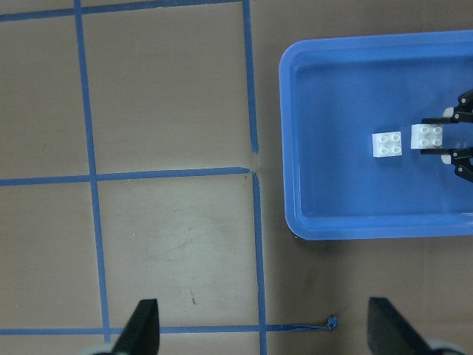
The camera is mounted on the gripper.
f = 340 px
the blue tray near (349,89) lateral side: Right
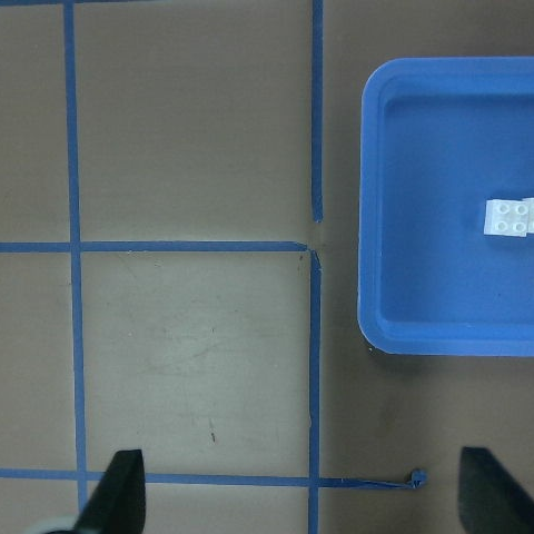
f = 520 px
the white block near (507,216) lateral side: Right
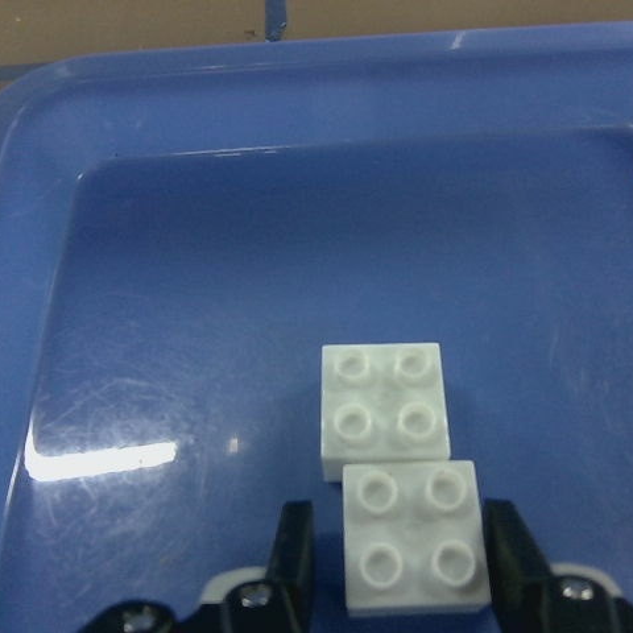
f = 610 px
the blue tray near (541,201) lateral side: Right
